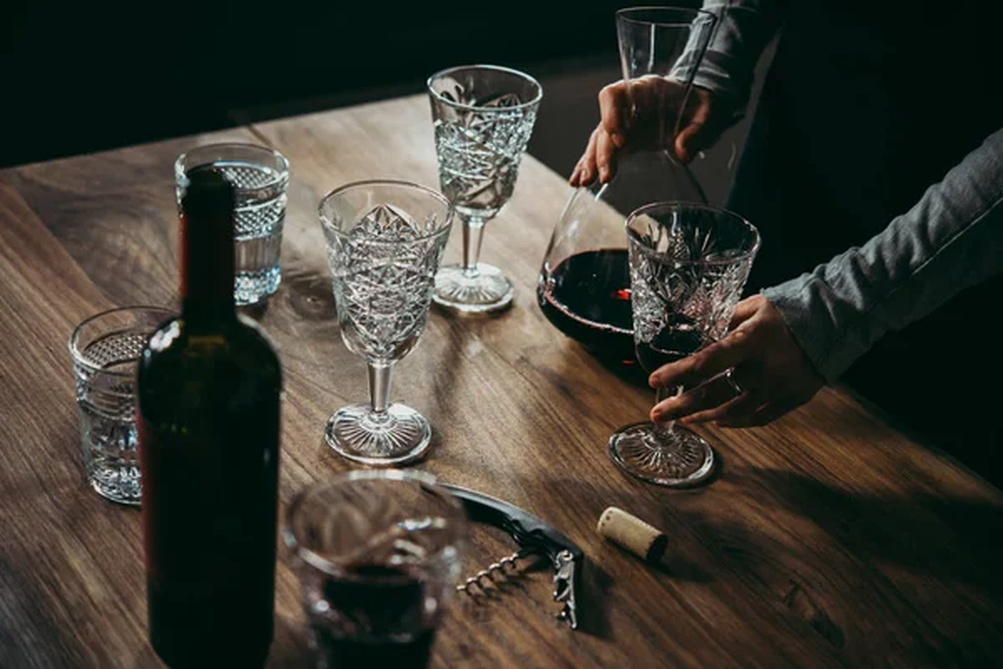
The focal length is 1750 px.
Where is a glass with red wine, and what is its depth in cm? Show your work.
Pixel: (679, 320)
Opposite edges: (659, 484), (696, 206)
Size in the image = sqrt((696 - 659)^2 + (484 - 206)^2) = 280 px
True size: about 17.8 cm
Distance from the camera = focal length * true size / size in the image = 1750 * 17.8 / 280 = 111.2 cm
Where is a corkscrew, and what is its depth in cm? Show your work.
Pixel: (529, 546)
Opposite edges: (443, 484), (577, 601)
Size in the image = sqrt((577 - 443)^2 + (601 - 484)^2) = 178 px
True size: about 10.5 cm
Distance from the camera = focal length * true size / size in the image = 1750 * 10.5 / 178 = 103.2 cm
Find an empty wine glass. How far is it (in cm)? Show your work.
Pixel: (383, 305)
Opposite edges: (376, 462), (386, 181)
Size in the image = sqrt((386 - 376)^2 + (462 - 181)^2) = 281 px
True size: about 17.6 cm
Distance from the camera = focal length * true size / size in the image = 1750 * 17.6 / 281 = 109.6 cm
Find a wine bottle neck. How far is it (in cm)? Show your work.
Pixel: (208, 268)
Opposite edges: (206, 216), (208, 325)
Size in the image = sqrt((208 - 206)^2 + (325 - 216)^2) = 109 px
True size: about 5.1 cm
Distance from the camera = focal length * true size / size in the image = 1750 * 5.1 / 109 = 81.9 cm
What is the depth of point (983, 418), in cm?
141.6
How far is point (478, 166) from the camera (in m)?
1.249
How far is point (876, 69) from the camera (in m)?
1.408
